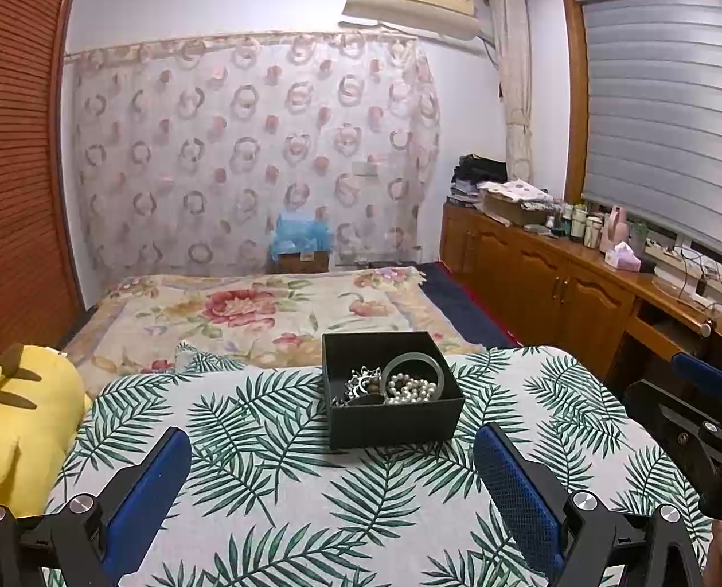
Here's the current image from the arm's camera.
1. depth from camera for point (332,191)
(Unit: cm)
216.2 cm
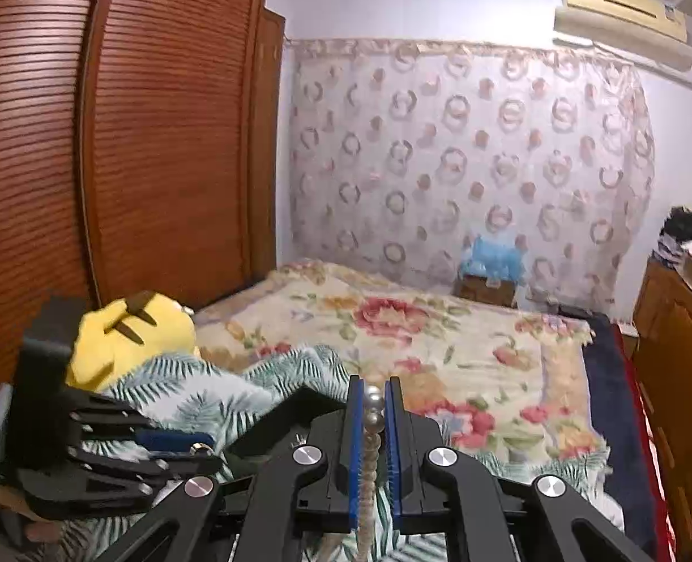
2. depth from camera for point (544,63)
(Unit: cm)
147.9 cm
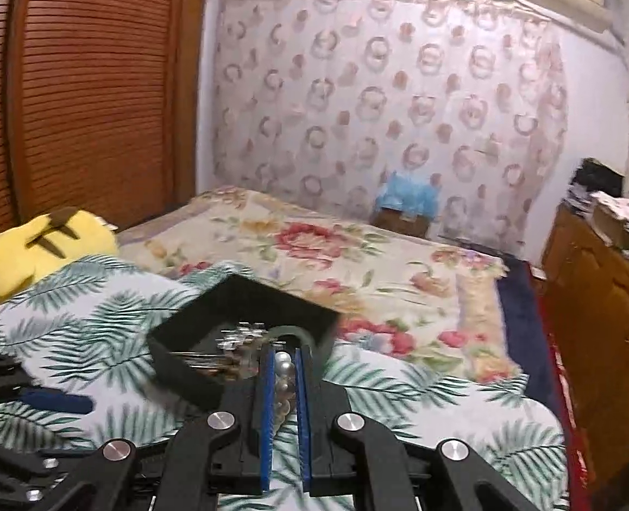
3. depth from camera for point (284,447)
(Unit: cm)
23.3 cm
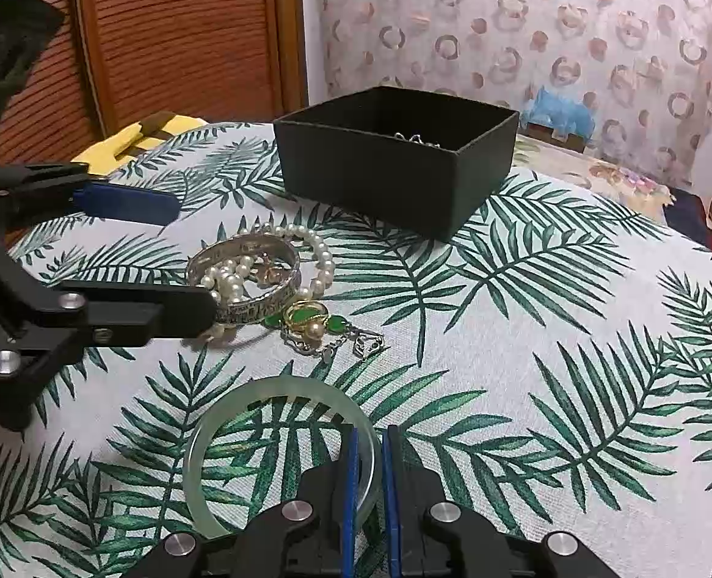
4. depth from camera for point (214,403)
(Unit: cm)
13.7 cm
